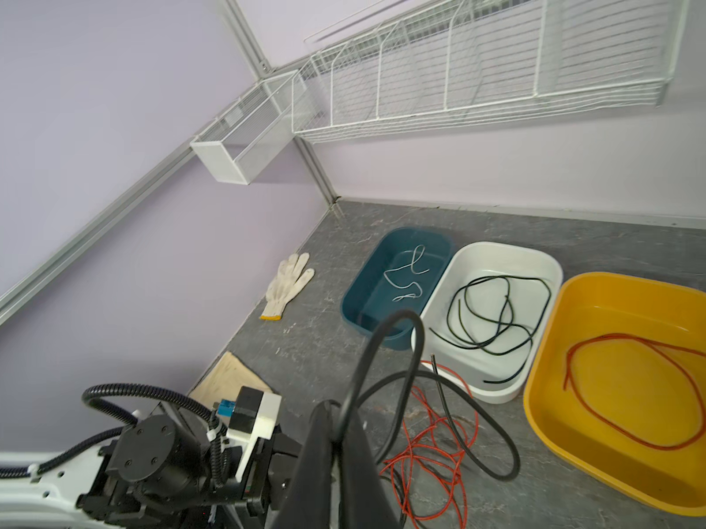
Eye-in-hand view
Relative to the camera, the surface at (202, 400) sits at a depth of 0.672m.
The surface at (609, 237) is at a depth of 0.538m.
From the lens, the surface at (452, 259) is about 0.559m away.
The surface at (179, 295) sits 0.708m from the camera.
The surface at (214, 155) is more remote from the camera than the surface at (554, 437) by 0.213m.
